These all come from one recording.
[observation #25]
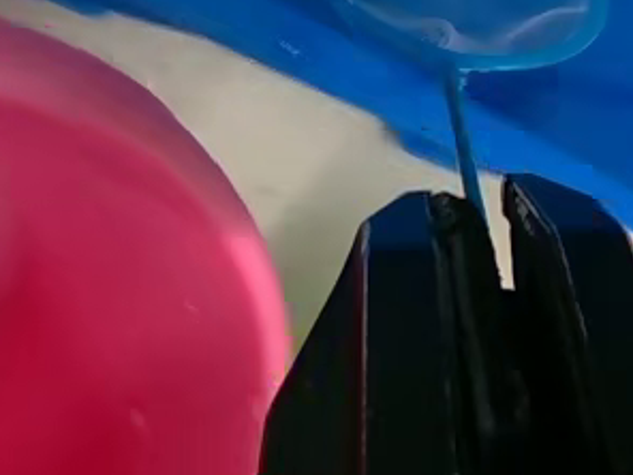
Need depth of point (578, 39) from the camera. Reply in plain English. Point (578, 39) has a depth from the camera of 18.6 cm.
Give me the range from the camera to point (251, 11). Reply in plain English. The distance from the camera to point (251, 11) is 12.8 cm.
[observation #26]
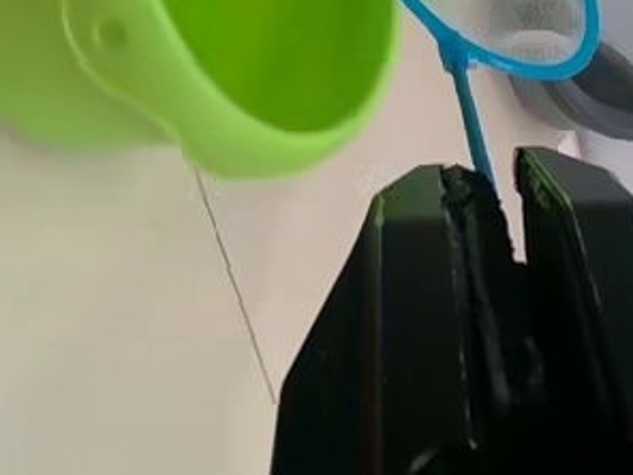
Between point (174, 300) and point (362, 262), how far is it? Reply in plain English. As the crow flies, point (362, 262) to point (174, 300) is 22.1 cm.
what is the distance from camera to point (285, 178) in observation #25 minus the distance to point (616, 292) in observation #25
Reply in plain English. Seen from the camera, point (285, 178) in observation #25 lies further off than point (616, 292) in observation #25 by about 16.2 cm.
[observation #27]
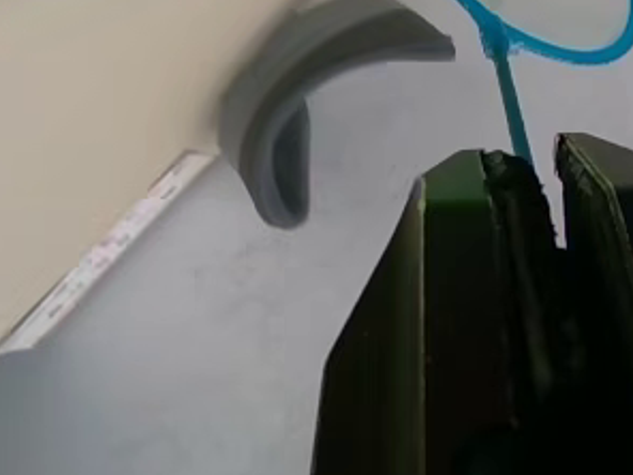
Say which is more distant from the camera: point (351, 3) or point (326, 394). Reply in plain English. When point (351, 3) and point (326, 394) are compared by camera distance, the farther is point (351, 3).
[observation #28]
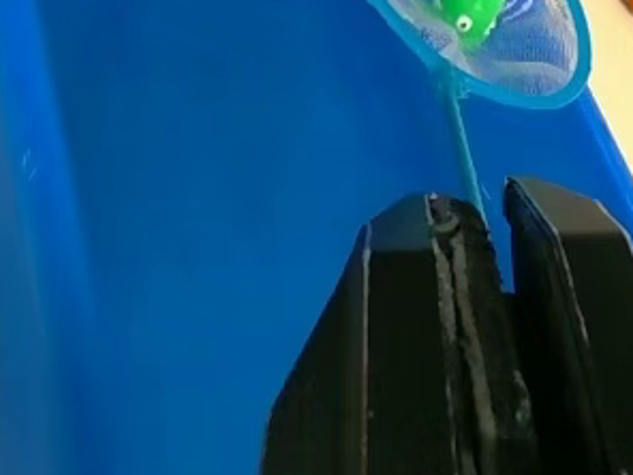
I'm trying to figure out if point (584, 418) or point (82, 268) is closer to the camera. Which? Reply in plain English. Of point (584, 418) and point (82, 268), nearest the camera position is point (584, 418).
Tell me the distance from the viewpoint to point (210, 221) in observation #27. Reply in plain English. The distance from the camera to point (210, 221) in observation #27 comes out to 65.0 cm.
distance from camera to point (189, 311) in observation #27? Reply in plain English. By my estimate, point (189, 311) in observation #27 is 67.1 cm from the camera.
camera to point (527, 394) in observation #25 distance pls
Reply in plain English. From where the picture was taken, point (527, 394) in observation #25 is about 6.3 cm away.
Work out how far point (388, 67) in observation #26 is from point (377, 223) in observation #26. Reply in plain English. The segment joining point (388, 67) in observation #26 and point (377, 223) in observation #26 has a length of 16.3 cm.
